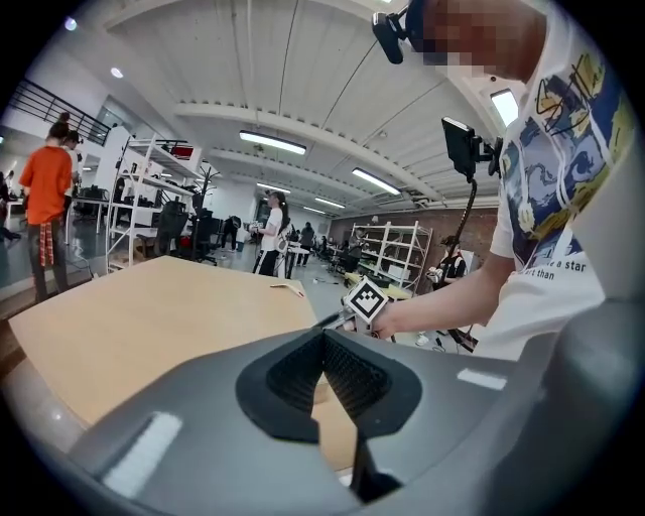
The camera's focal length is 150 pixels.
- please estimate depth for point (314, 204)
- 15.6 feet.
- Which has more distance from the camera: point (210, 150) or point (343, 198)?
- Point (343, 198).
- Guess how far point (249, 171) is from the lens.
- 14.0 feet.
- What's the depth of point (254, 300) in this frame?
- 2.1 feet.
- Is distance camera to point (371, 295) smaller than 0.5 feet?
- Nope.
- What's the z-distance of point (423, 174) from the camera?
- 8.1 feet.
